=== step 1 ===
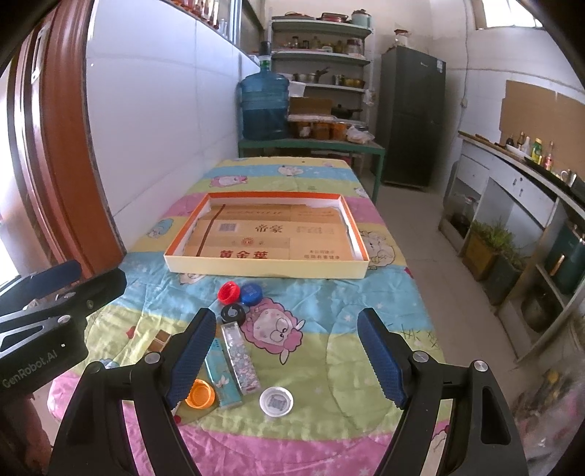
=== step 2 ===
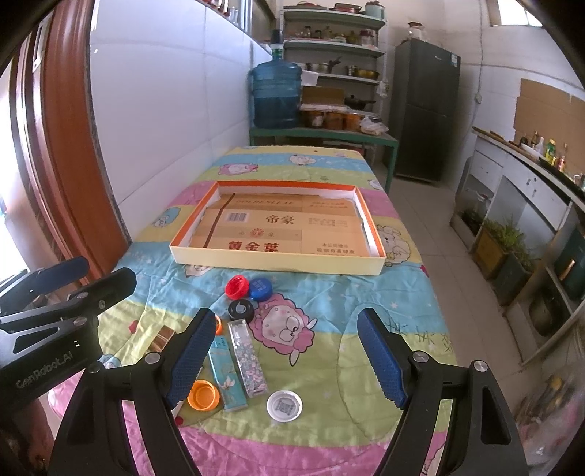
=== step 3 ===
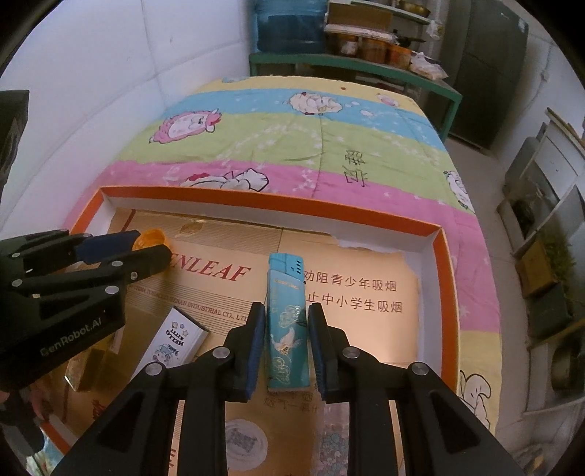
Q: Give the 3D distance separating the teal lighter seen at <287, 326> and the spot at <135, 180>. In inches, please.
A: 9.3 inches.
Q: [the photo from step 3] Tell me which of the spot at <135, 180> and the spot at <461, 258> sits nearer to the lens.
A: The spot at <461, 258>.
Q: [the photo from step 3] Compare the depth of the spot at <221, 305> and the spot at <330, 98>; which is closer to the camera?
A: The spot at <221, 305>.
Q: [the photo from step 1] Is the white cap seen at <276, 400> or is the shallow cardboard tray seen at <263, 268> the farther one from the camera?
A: The shallow cardboard tray.
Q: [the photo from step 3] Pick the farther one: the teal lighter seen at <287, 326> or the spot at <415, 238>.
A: The spot at <415, 238>.
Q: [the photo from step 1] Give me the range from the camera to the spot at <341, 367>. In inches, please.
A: 8.3 inches.
